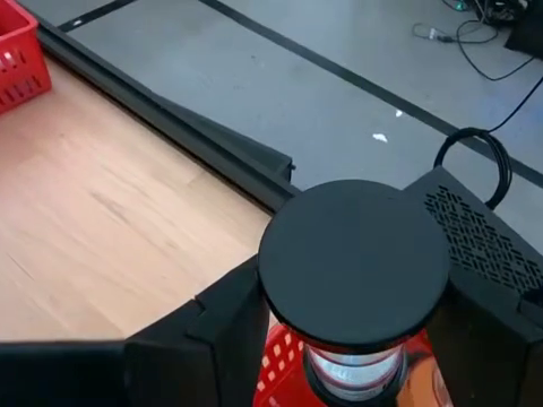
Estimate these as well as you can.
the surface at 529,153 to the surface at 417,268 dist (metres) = 1.65
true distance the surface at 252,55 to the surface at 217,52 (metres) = 0.16
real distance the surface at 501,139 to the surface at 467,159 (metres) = 0.22
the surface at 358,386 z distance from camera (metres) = 0.10
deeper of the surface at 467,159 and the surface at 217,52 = surface at 217,52
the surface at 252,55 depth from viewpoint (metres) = 1.66
